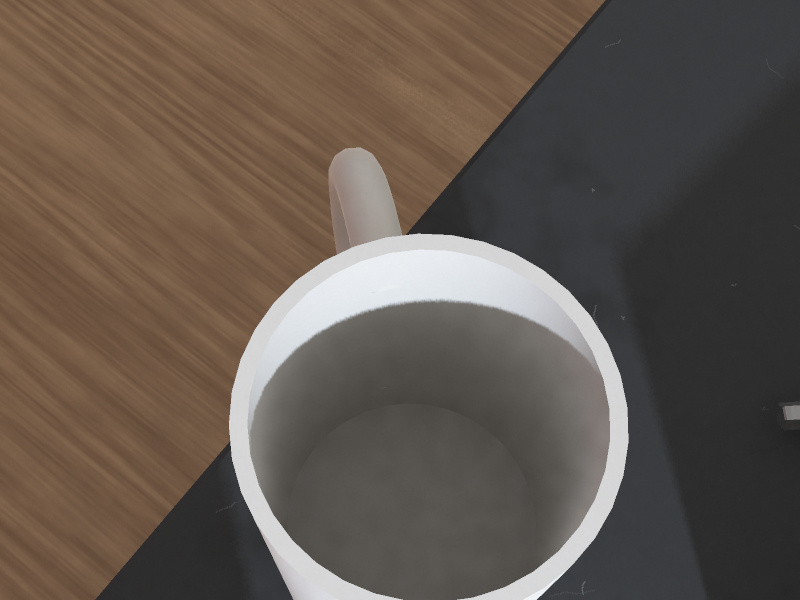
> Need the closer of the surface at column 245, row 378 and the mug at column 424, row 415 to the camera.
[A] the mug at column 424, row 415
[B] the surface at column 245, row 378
B
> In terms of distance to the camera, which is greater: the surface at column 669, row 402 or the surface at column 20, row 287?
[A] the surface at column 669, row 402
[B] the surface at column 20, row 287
B
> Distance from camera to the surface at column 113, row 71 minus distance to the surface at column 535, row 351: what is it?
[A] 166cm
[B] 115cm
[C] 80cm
C
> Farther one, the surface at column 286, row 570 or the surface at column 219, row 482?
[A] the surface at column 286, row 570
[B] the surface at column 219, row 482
B
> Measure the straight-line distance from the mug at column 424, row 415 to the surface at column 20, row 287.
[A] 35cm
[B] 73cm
B
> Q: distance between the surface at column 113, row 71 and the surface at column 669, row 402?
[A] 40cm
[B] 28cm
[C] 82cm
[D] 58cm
C
